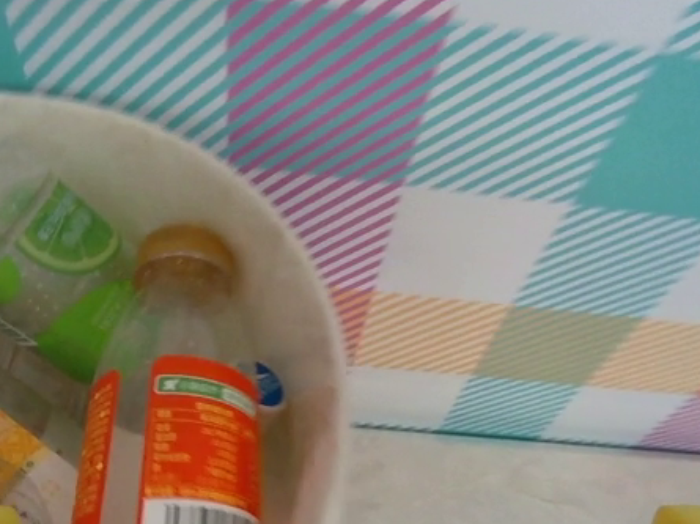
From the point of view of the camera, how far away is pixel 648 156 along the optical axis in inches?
11.75

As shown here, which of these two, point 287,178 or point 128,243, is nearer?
point 128,243

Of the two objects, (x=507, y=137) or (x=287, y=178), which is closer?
(x=507, y=137)

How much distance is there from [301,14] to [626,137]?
0.516 ft

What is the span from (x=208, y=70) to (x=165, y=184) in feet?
0.173

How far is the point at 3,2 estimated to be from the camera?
0.799 feet

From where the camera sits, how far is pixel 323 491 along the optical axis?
0.547 ft

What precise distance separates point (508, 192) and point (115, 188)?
18.9cm

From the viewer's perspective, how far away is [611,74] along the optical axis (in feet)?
0.874

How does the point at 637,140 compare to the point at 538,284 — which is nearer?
the point at 637,140

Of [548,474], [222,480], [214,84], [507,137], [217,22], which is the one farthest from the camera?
[548,474]

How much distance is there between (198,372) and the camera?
0.637 feet

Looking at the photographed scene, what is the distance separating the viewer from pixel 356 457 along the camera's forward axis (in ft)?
1.581

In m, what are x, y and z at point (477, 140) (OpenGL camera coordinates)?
(0.059, 0.056, -0.293)

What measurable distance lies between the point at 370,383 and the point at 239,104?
9.95 inches

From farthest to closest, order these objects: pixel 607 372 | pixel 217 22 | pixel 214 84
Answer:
1. pixel 607 372
2. pixel 214 84
3. pixel 217 22

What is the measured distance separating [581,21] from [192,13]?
0.152 m

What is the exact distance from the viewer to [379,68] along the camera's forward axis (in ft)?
0.870

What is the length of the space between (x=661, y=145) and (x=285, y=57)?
0.177 meters

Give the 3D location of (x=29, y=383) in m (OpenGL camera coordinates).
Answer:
(-0.138, -0.052, -0.257)

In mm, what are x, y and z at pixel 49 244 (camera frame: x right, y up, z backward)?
(-115, 7, -233)

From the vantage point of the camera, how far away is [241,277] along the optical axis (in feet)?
0.829

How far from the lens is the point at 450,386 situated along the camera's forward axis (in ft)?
1.527
